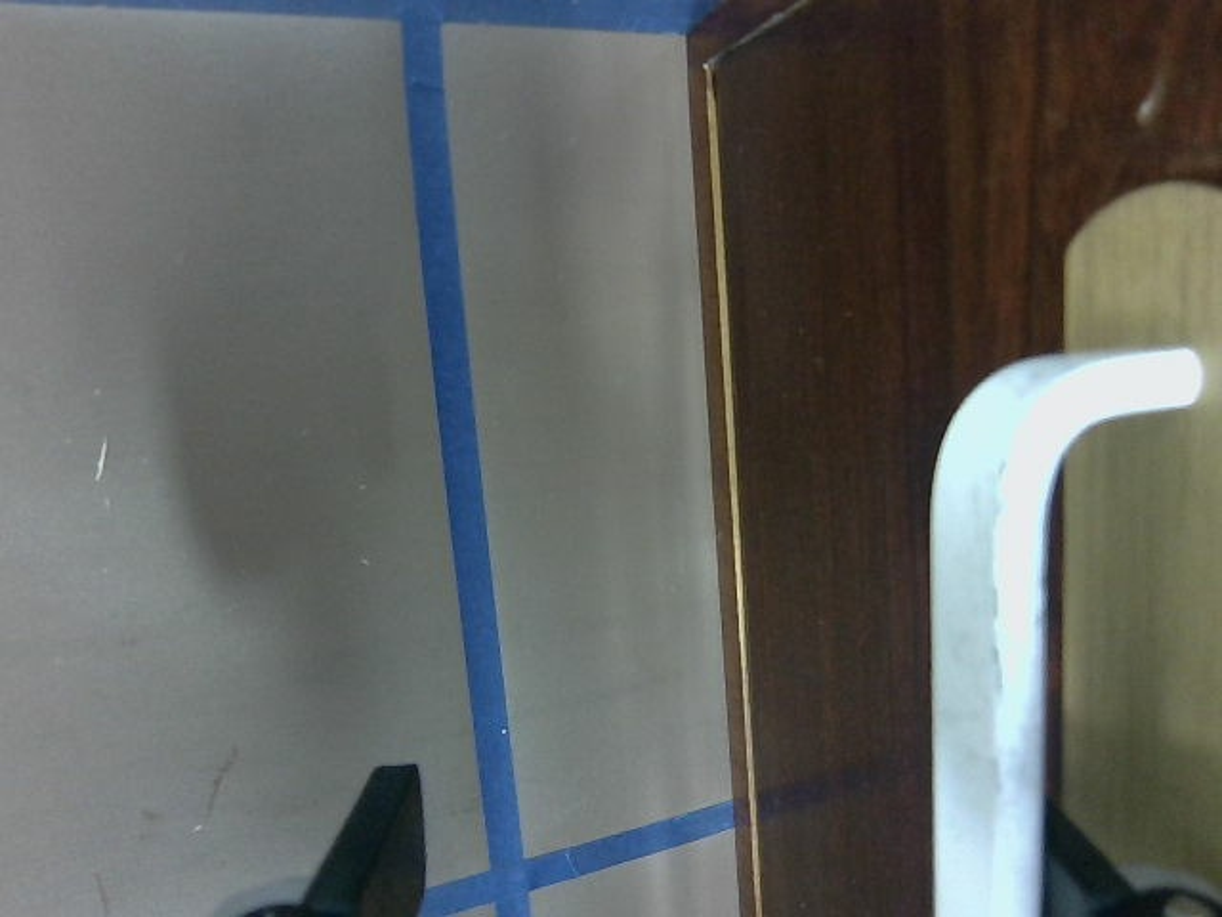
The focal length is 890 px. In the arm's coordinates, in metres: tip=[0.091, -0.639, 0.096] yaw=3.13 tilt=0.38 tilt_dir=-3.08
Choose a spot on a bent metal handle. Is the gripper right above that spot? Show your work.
Bent metal handle: pixel (1012, 434)
Spot straight below the gripper: (534, 638)
Gap right in the image ≈ 0.028 m
Gap up in the image ≈ 0.063 m
Image right, in the arm's axes = (cos(yaw), sin(yaw)) = (cos(3.13), sin(3.13)) = (-1.000, 0.012)
Image up, in the arm's axes = (-sin(yaw), cos(yaw)) = (-0.012, -1.000)
Move = gap right · image right + gap up · image up = 0.028 · (-1.000, 0.012) + 0.063 · (-0.012, -1.000) = (-0.029, -0.063) m
Target = tip + move = (0.091, -0.639) + (-0.029, -0.063) = (0.062, -0.702) m
Length of the move = √((-0.029)² + (-0.063)²) = 0.069 m
Lined up (within 0.02 m)? 0.069 ≥ 0.02, so no
